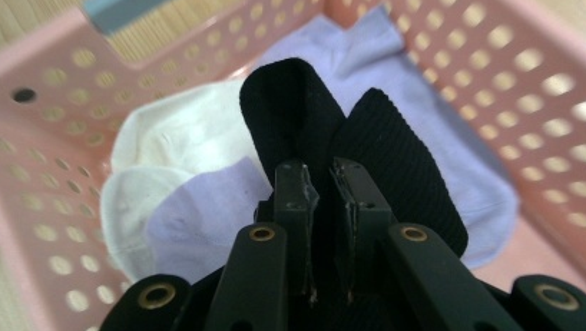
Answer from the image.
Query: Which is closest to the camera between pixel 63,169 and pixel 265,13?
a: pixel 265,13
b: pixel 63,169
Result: b: pixel 63,169
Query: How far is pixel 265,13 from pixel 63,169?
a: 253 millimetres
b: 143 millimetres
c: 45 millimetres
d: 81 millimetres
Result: b: 143 millimetres
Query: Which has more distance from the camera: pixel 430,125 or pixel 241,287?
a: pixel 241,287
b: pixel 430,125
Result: b: pixel 430,125
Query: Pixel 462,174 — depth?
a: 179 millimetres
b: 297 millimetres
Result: a: 179 millimetres
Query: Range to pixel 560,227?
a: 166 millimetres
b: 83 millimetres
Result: a: 166 millimetres
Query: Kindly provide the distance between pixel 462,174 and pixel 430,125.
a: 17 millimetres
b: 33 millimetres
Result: b: 33 millimetres
